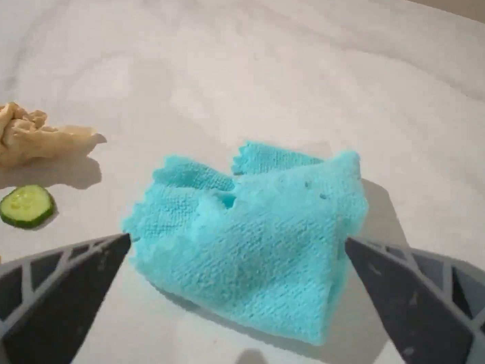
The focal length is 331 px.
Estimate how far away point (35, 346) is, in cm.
6.1
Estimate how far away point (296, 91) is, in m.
0.307
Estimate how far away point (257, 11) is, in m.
0.458
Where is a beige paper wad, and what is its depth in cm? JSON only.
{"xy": [8, 139], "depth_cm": 18.3}
